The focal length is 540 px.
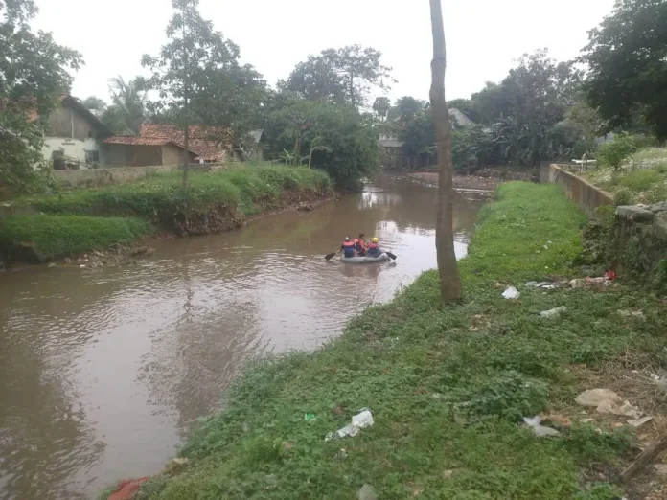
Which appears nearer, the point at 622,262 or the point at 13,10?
the point at 622,262

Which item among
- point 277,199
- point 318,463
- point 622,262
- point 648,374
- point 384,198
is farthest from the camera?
point 384,198

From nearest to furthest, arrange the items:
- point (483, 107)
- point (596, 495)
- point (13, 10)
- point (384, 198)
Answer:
point (596, 495)
point (13, 10)
point (384, 198)
point (483, 107)

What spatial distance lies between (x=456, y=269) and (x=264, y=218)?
61.2 feet

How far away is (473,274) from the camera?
1162 centimetres

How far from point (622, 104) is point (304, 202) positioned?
956 inches

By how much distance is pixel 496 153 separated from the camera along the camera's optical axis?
50.7 meters

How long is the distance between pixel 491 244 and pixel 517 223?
375 centimetres

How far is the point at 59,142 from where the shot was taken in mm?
25984

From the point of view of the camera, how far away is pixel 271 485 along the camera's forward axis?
3.96 meters

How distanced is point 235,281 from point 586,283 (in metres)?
9.06

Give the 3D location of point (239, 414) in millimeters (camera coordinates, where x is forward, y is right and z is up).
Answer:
(6129, -1074, -1870)

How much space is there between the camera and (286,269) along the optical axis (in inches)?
641

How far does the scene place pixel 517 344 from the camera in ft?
19.9

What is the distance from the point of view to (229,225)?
913 inches

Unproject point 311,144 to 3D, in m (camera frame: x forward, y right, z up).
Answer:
(36.78, -1.47, 7.23)

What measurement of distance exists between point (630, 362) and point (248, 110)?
18.8 meters

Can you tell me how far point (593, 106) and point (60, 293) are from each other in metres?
12.4

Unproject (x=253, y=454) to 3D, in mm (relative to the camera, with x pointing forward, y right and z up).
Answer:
(4398, -654, -1671)

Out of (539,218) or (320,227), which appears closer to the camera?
(539,218)

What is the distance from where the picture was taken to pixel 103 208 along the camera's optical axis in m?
19.1

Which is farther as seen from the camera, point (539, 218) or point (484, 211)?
point (484, 211)

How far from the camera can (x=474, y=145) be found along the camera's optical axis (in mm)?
51250
